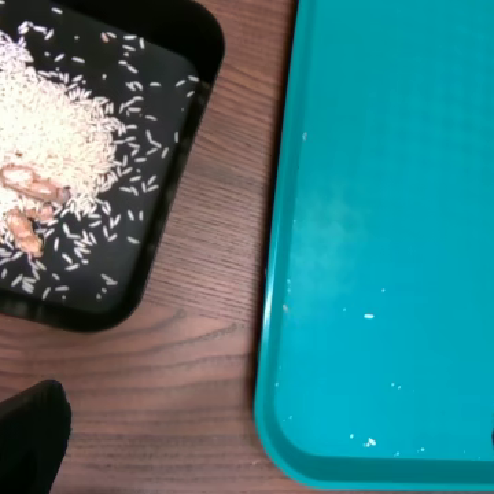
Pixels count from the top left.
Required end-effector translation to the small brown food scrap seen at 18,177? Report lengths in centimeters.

Left: 14 centimeters / up: 0 centimeters / forward: 16 centimeters

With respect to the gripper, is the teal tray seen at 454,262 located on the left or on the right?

Right

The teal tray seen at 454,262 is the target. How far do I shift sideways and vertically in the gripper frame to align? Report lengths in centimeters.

Right: 12 centimeters / down: 8 centimeters

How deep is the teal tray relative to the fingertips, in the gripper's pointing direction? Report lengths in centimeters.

21 centimeters

